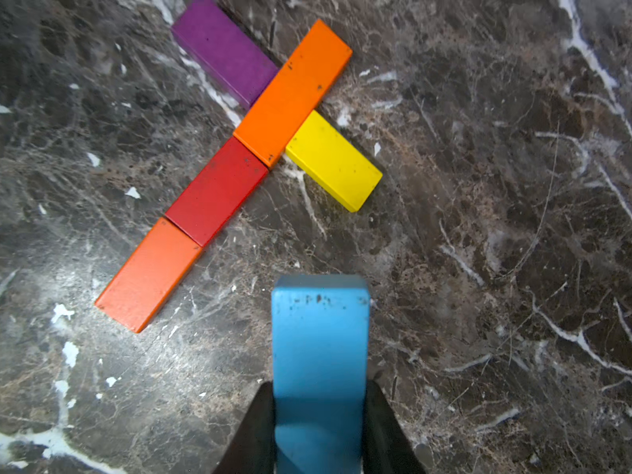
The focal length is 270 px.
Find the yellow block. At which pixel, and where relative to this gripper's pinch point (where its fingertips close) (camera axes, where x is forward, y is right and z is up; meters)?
(332,159), offset (0.079, 0.011, 0.099)

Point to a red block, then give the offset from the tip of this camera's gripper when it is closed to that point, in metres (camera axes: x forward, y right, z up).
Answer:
[217, 190], offset (0.067, -0.060, 0.079)

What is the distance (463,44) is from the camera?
0.203m

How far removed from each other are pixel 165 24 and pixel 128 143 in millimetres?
73

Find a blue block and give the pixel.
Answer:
(320, 336)

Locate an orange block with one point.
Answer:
(292, 90)

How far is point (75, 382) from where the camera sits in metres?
0.161

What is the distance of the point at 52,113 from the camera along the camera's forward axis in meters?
0.157

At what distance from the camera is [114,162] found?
164 millimetres

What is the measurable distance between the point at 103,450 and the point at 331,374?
185mm

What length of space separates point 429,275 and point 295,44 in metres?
0.180

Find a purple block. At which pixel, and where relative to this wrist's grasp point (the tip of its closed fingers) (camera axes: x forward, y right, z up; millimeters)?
(224,49), offset (66, -55, 157)

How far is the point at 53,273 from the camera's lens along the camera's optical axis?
6.25 inches

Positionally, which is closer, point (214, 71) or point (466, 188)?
point (214, 71)

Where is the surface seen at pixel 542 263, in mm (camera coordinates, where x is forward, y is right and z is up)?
(220, 188, -20)

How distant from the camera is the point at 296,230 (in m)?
0.184

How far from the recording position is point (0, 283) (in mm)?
154

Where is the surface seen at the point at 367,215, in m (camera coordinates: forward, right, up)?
(0.193, 0.037, 0.014)

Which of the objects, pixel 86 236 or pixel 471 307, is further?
pixel 471 307

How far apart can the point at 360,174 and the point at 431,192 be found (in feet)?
0.209

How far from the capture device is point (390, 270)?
19.7cm

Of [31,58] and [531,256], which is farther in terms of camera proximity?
[531,256]
